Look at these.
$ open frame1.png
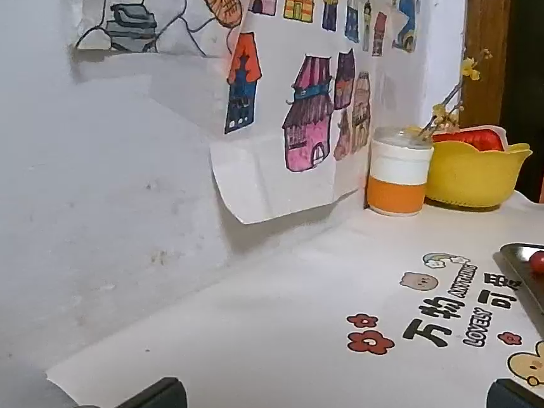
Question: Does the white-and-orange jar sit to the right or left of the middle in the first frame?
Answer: Right.

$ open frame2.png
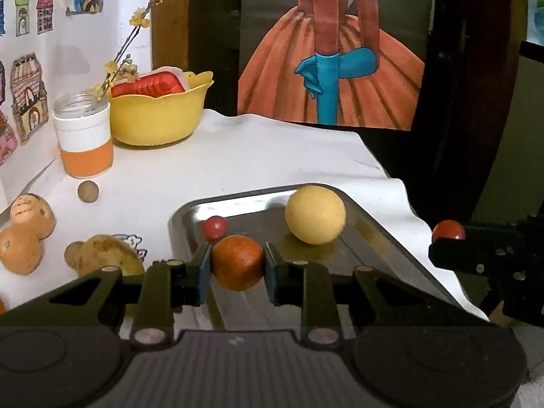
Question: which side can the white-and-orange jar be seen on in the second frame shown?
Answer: Left.

